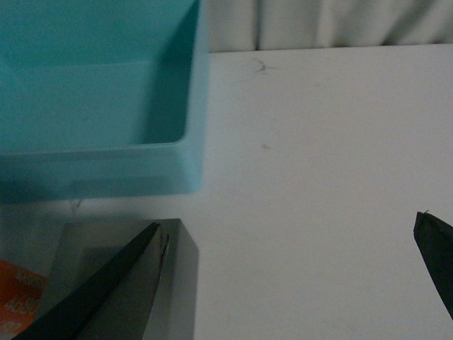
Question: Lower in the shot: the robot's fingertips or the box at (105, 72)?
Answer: The robot's fingertips

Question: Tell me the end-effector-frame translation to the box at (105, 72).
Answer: Left 22.0 cm, down 5.2 cm, forward 37.2 cm

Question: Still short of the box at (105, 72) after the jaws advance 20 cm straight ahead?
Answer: Yep

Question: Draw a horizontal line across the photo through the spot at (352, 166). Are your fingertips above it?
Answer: Nope

